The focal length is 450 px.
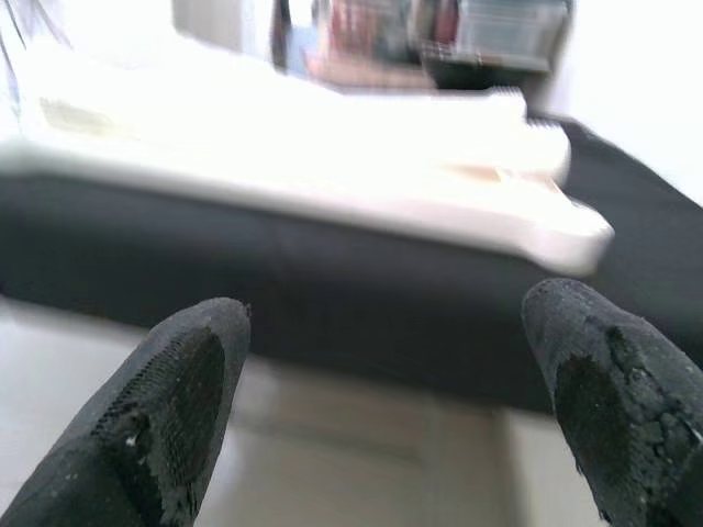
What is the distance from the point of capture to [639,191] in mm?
495

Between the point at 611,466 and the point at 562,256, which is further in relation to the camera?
the point at 562,256

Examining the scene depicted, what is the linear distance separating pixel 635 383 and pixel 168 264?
0.315m

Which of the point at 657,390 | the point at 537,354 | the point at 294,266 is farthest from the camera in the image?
the point at 294,266

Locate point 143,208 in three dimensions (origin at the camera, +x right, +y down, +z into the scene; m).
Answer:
(-0.162, -0.038, 0.341)

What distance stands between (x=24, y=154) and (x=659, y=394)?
465 millimetres

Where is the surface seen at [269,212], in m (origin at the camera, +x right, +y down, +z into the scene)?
(-0.066, -0.036, 0.353)

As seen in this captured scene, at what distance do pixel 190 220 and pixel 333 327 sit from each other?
0.134 m

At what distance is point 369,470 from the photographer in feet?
2.911

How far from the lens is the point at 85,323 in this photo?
356 mm

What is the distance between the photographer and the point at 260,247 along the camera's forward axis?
1.051 feet

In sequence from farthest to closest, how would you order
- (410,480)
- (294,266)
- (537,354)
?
1. (410,480)
2. (294,266)
3. (537,354)

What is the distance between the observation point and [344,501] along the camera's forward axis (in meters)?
0.828

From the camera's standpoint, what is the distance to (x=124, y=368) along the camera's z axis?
0.068m

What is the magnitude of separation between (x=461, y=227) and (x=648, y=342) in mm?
290

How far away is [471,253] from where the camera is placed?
34.3cm

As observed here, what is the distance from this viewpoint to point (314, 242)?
0.333 metres

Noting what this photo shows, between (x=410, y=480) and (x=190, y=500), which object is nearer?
(x=190, y=500)

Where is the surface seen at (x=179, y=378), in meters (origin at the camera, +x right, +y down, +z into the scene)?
(-0.026, 0.018, 0.068)

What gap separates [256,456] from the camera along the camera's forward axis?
891 millimetres

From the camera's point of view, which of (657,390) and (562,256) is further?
(562,256)

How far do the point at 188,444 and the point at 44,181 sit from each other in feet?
1.223

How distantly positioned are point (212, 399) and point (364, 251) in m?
0.258
